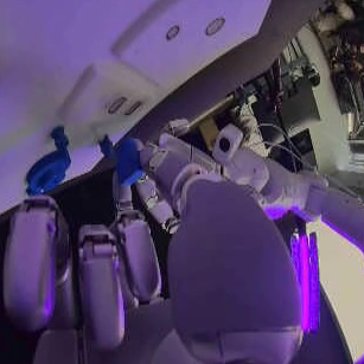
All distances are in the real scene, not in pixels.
The straight-line distance between pixel (65, 160) and pixel (108, 141) is 8.1cm.
Pixel (152, 36) sits 10.4cm from the camera.
Seen from the camera, pixel (108, 141) lies at a depth of 23.8cm.
